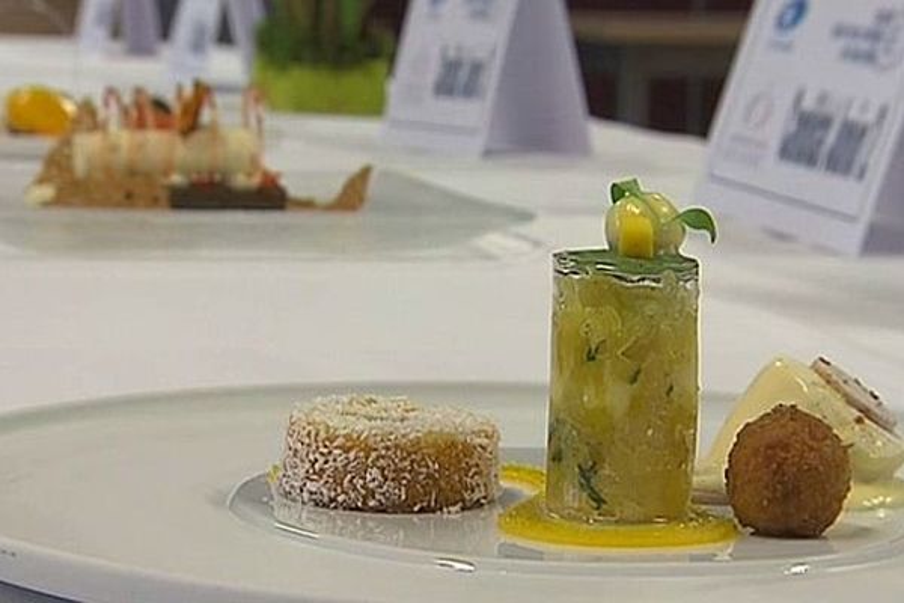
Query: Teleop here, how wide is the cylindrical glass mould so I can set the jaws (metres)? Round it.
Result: 0.04 meters
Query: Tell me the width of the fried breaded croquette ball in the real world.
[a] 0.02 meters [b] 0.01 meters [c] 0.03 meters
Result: c
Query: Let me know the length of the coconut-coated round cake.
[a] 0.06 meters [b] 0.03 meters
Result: a
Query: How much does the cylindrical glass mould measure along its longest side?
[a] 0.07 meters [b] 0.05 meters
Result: a
